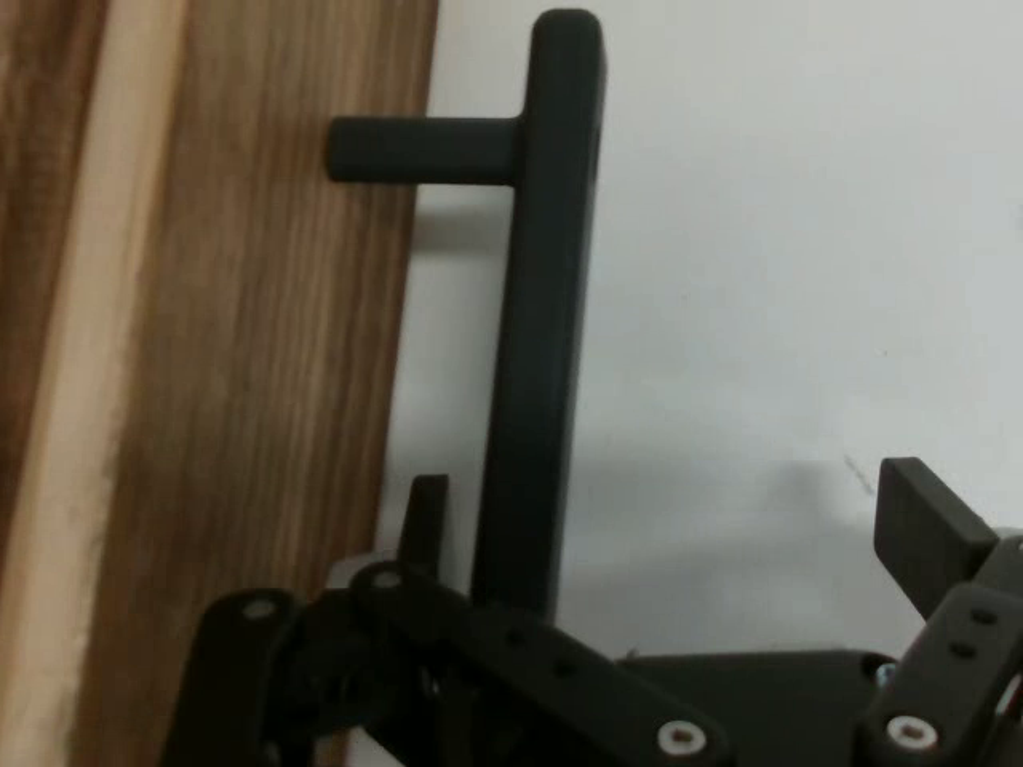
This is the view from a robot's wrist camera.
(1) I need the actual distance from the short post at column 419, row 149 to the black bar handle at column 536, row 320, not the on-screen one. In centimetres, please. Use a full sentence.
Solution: The distance separating the short post and the black bar handle is roughly 4.1 cm.
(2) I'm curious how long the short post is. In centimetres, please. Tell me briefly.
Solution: Physically, the short post is about 3.8 cm in length.
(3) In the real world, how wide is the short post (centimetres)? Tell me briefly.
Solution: Width-wise, the short post comes in at 1.2 cm.
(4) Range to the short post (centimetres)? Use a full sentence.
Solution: Along the camera's viewing axis, the short post is 18.4 cm out.
